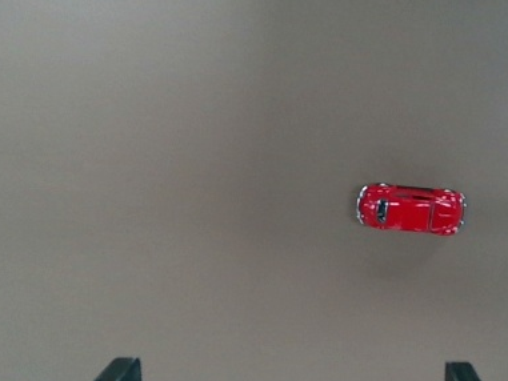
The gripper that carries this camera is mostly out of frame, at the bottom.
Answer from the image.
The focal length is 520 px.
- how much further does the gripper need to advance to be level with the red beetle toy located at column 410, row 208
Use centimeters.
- Roughly 35.4 cm.
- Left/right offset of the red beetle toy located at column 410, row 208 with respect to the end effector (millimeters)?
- From here, 93 mm right.
